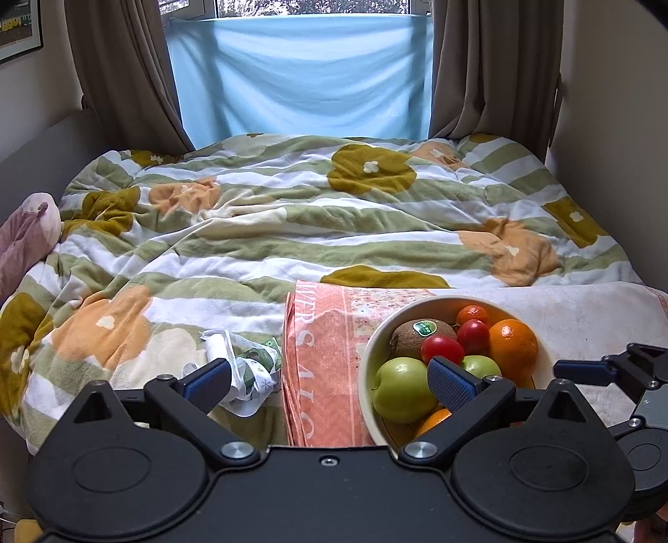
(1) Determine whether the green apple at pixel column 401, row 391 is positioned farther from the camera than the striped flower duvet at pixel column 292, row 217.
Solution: nope
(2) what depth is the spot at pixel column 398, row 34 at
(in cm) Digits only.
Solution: 98.5
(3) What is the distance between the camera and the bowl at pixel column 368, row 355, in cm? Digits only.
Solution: 26.2
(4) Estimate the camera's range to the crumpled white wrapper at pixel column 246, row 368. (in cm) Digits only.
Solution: 47.4
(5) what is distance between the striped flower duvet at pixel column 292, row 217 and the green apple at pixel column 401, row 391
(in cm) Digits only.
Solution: 60.1
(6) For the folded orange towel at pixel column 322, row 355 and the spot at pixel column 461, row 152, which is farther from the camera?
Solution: spot at pixel column 461, row 152
